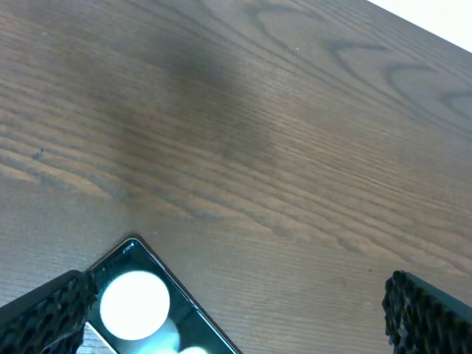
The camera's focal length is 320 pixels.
What's the forward offset of the phone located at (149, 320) from the fingertips along the tool axis? In cm, please. No need to be exact. Write numbers in words.
twelve centimetres
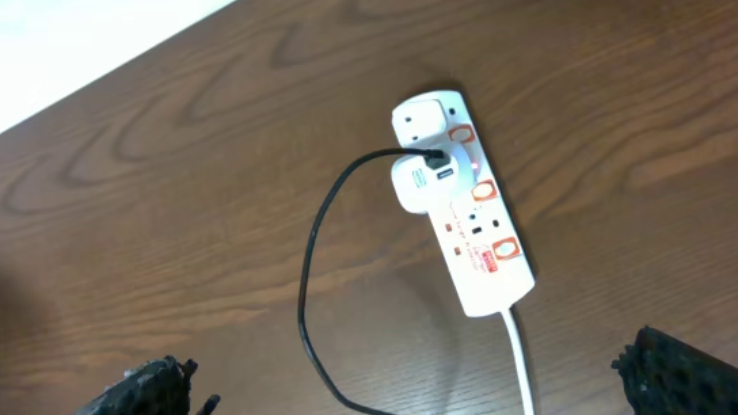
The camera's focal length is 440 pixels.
What's the forward offset of the white adapter located at (447, 189) from the fingertips along the tool axis? In cm, please. No need to be exact. Write numbers in words.
twenty-seven centimetres
